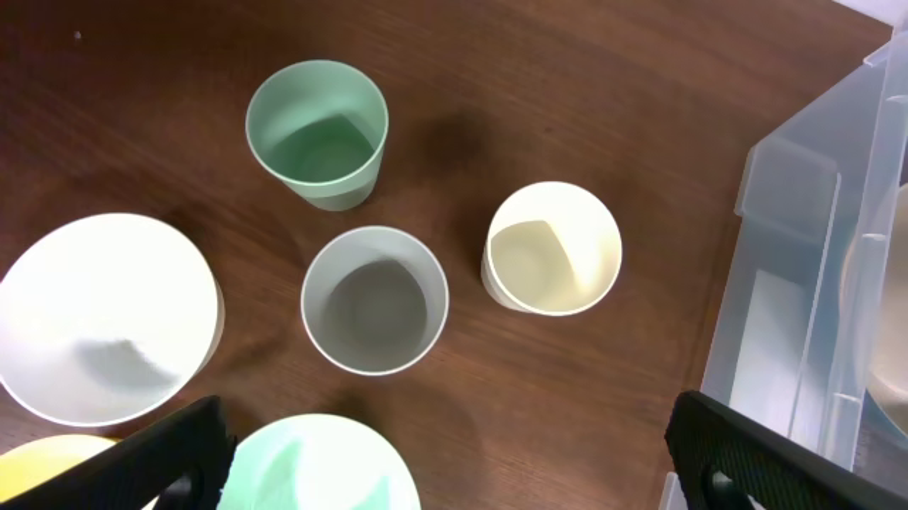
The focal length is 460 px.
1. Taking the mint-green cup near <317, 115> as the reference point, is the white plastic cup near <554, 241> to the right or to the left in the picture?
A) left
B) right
B) right
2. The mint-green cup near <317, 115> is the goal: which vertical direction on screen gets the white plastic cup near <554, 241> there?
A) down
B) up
B) up
